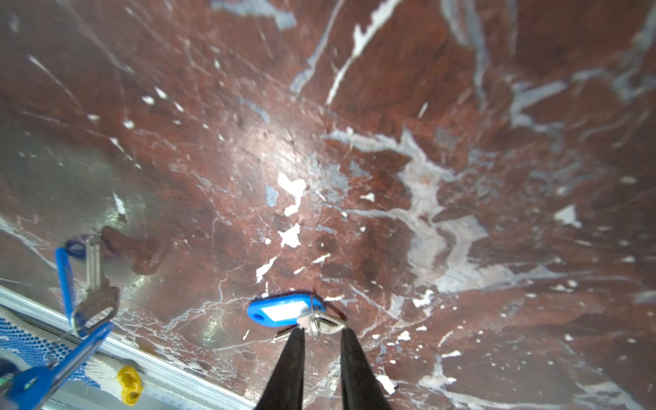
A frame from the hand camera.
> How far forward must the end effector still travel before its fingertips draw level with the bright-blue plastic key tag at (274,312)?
The bright-blue plastic key tag at (274,312): 0.029m.
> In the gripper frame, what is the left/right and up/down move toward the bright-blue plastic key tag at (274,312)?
The in-plane displacement from the gripper axis to the bright-blue plastic key tag at (274,312) amounts to 0.027m to the left and 0.021m down.
